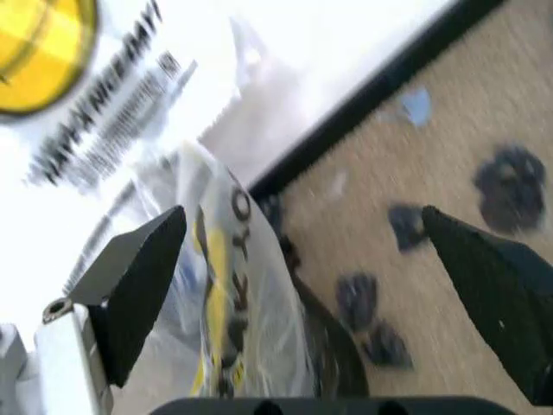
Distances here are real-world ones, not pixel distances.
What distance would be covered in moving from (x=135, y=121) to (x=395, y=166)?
352 mm

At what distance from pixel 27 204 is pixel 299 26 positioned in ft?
1.281

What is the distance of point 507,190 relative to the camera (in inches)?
12.48

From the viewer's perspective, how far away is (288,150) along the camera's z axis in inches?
18.56

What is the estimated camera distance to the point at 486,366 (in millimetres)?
278

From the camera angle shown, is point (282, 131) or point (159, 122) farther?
point (282, 131)

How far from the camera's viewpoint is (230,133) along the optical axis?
417mm

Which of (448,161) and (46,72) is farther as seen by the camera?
(448,161)

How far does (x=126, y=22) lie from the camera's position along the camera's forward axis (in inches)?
11.44

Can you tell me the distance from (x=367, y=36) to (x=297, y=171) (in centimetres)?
19.2

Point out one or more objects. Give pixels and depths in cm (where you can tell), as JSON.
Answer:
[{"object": "hanging bag", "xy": [78, 95], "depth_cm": 30.9}, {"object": "black base strip", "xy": [380, 95], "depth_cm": 44.7}, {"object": "draped bin", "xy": [233, 319]}]

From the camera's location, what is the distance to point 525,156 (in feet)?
1.044

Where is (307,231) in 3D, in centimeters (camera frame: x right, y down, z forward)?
(5.2, 2.9, 46.2)

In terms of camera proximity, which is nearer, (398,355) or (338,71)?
(398,355)

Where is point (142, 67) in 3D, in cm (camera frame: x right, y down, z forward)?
(-14.9, -11.8, 31.3)

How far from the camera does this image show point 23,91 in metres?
0.294

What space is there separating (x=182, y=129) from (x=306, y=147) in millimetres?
208

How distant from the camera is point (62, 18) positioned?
275mm
